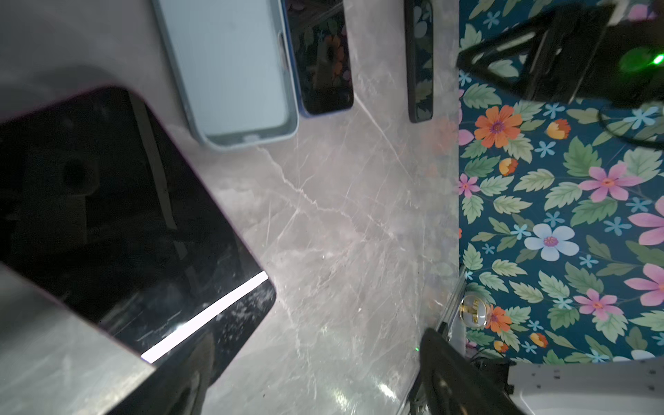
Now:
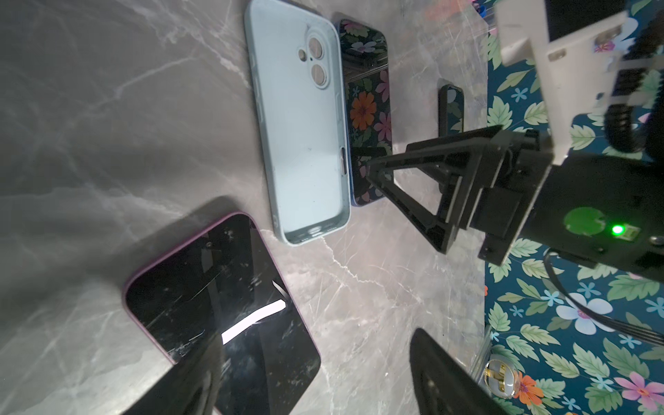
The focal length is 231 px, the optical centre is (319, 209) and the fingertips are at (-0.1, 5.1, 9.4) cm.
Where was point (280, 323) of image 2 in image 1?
[212, 246]
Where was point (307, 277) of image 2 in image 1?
[250, 197]
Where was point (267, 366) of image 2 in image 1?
[199, 295]
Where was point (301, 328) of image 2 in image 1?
[244, 254]
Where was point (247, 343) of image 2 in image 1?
[161, 267]
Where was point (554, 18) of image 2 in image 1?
out of view
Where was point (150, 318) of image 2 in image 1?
out of view
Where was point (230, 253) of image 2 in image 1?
[108, 142]
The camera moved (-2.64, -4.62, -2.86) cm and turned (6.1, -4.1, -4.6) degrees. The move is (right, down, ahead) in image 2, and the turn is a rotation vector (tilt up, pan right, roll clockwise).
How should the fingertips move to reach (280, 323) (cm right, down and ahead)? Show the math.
In image 1: (212, 246)
Lens distortion: small, but non-square pixels can throw off triangulation
Depth ~ 16.3 cm
Right of the camera ~ -2.7 cm
Down from the camera ~ 7.5 cm
From the fingertips = (right, down, depth) - fingertips = (-2.7, 7.5, 16.3) - (-0.1, 5.1, 9.4) = (-2.6, 2.4, 6.9) cm
Between the fingers? no
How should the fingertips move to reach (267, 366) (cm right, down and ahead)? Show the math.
In image 1: (199, 295)
Lens distortion: small
Corrected for the turn = (199, 295) rotated by (-6.1, 4.1, 4.6) degrees = (207, 311)
Parallax in x = 207 - 267 = -60 px
Pixels from centre = 207 - 319 = -112 px
Depth = (focal length * move right - pixels from centre * move ahead) / parallax = (231 * (-2.64) - (-112) * (-2.86)) / (-60) = (-609.84 - 320.32) / (-60) = -930.16 / (-60) = 15.5 cm
Right of the camera ~ -3.5 cm
Down from the camera ~ 9.8 cm
From the fingertips = (right, down, depth) - fingertips = (-3.5, 9.8, 15.5) - (-0.1, 5.1, 9.4) = (-3.4, 4.7, 6.1) cm
Between the fingers? no
